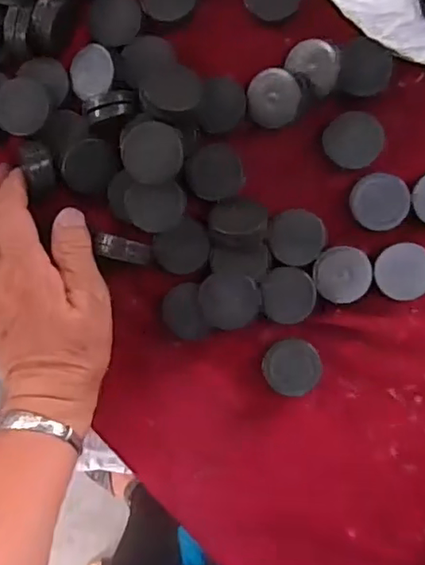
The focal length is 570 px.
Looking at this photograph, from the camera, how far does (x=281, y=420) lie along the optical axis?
352 millimetres

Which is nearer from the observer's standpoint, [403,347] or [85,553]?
[403,347]

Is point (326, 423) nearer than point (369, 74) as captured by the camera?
No

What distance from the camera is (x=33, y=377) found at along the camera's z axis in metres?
0.309

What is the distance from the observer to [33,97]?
0.321 meters

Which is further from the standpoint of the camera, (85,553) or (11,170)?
(85,553)

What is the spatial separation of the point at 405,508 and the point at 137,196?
0.244 meters

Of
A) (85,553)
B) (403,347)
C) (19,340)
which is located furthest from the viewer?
(85,553)

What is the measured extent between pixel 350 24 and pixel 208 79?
8.6 cm

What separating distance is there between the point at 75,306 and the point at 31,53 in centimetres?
14.9

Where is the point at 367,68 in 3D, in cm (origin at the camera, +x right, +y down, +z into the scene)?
(8.6, -11.9, 32.0)

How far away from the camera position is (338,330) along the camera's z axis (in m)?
0.344

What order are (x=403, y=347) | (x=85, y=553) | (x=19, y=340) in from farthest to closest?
(x=85, y=553)
(x=403, y=347)
(x=19, y=340)

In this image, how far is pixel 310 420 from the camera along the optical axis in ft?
1.156

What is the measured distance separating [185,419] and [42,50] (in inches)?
9.28

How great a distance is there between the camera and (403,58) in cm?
32.8

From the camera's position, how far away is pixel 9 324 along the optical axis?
0.306m

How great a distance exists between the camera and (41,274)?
0.994 feet

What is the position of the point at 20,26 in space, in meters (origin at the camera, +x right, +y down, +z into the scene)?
(-0.108, -0.144, 0.310)

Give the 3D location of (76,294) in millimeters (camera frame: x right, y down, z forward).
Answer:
(-74, 6, 307)

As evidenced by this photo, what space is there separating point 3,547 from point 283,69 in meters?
0.283

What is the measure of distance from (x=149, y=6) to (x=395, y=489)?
320 millimetres

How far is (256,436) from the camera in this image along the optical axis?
0.354 meters
